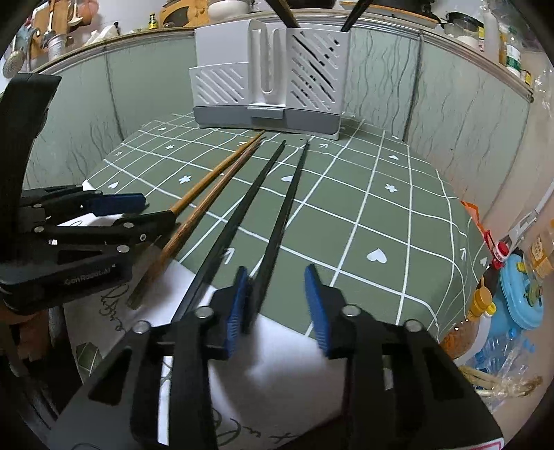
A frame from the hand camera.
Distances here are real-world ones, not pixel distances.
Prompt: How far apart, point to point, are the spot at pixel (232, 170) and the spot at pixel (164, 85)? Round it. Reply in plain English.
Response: 32 inches or so.

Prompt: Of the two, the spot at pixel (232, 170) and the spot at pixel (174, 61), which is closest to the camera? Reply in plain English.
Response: Going with the spot at pixel (232, 170).

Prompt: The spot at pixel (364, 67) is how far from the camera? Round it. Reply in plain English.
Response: Depth: 19 inches.

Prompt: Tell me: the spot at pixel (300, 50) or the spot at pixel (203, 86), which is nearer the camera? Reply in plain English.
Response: Going with the spot at pixel (300, 50).

